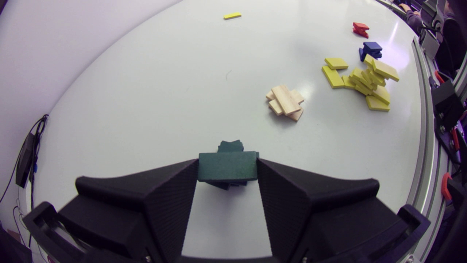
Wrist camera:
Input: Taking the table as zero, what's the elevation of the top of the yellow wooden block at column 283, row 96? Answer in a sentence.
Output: It reaches 1.7 centimeters.
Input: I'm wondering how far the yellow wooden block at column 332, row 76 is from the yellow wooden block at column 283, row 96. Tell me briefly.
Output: roughly 9.6 centimeters
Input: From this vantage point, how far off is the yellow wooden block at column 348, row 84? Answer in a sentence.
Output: The camera is 18.3 centimeters from the yellow wooden block at column 348, row 84.
